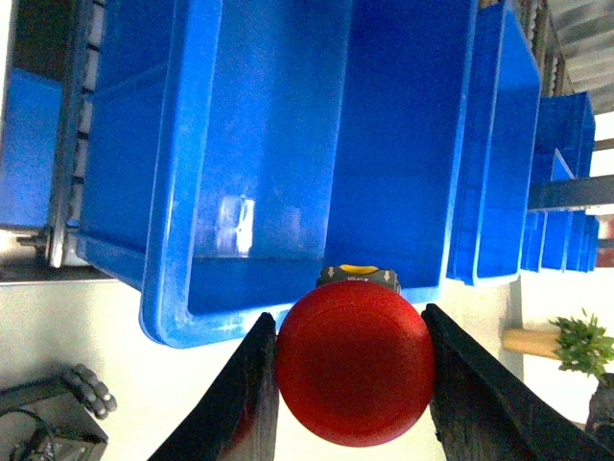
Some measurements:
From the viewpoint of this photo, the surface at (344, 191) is 0.520 meters away.
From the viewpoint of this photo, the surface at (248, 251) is 0.427 meters away.
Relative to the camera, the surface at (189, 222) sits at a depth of 0.180 meters.
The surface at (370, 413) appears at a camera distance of 0.081 meters.
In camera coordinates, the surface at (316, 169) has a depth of 0.502 meters.
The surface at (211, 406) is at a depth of 0.066 meters.
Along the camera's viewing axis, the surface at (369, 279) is 0.106 meters out.
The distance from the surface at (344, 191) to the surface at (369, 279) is 0.421 meters.
